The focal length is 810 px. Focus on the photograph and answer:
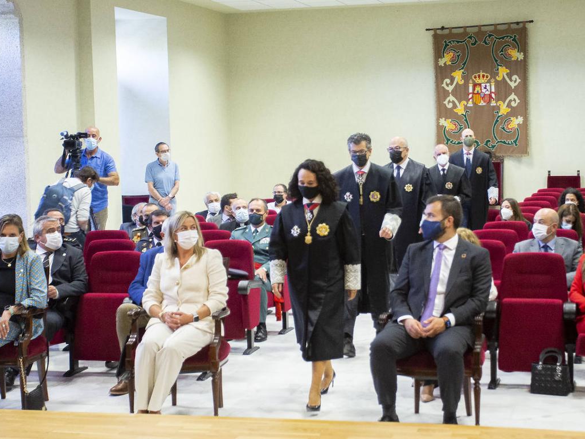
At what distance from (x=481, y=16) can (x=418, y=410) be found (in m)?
10.1

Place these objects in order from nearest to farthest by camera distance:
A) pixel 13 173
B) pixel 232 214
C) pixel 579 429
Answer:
pixel 579 429
pixel 232 214
pixel 13 173

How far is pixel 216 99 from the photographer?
1387cm

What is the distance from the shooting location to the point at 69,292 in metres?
5.15

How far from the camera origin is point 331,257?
451 cm

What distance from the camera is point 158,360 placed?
13.9 feet

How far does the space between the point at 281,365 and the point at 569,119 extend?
29.8 ft

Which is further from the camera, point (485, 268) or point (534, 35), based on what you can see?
point (534, 35)

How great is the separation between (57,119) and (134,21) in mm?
2883

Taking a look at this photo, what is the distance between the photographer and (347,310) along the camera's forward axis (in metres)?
5.44

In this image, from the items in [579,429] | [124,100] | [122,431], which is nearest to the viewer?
[122,431]

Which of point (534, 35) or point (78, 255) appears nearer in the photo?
point (78, 255)

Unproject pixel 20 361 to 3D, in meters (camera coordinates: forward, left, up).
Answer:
(4.50, 1.52, -0.79)

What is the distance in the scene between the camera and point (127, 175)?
12.2 meters

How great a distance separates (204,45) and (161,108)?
68.3 inches

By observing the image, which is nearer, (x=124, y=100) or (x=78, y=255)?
(x=78, y=255)

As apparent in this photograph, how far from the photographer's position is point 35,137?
9647 mm

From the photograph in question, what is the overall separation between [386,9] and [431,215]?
9.87m

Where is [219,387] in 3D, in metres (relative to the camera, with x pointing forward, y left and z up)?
(4.46, 0.41, -0.93)

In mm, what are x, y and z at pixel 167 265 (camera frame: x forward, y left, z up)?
(4607, 712, -265)

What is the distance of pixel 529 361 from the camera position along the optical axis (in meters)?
4.81

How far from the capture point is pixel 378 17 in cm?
1358

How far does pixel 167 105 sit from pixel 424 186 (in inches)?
258
